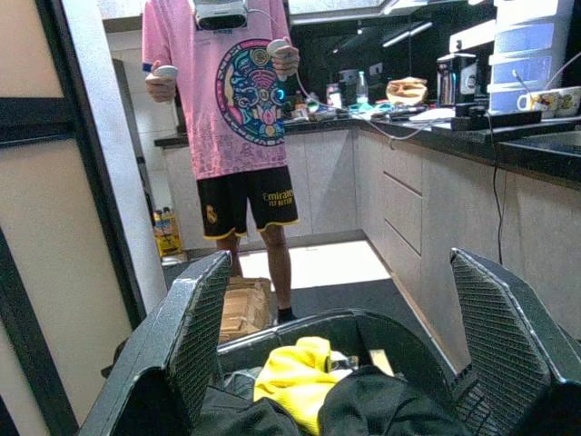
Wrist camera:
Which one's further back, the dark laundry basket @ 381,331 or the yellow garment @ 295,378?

the dark laundry basket

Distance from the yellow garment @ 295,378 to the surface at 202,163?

1031 mm

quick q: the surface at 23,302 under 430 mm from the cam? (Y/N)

N

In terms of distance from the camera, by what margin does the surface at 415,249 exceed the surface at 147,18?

297 mm

